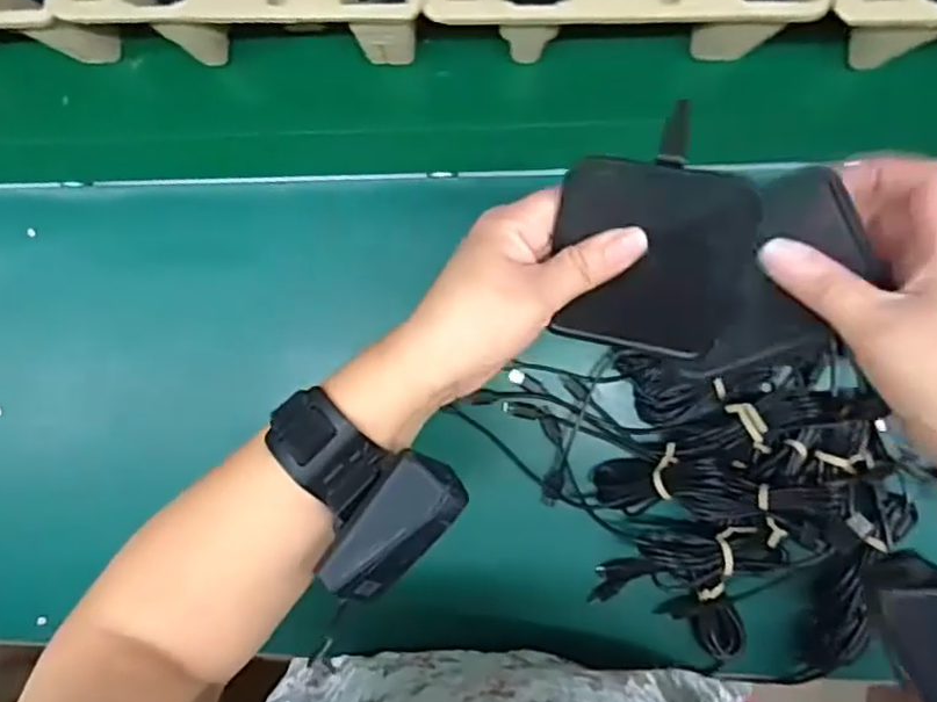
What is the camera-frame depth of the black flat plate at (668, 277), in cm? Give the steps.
Edges: (551, 247), (756, 247)
Actual span across the line of sight ~ 9.2 cm
Apparent span = 756 - 551 = 205 px
Focal length ~ 730 px
Depth = focal length * actual span / apparent span = 730 * 9.2 / 205 = 32.8 cm
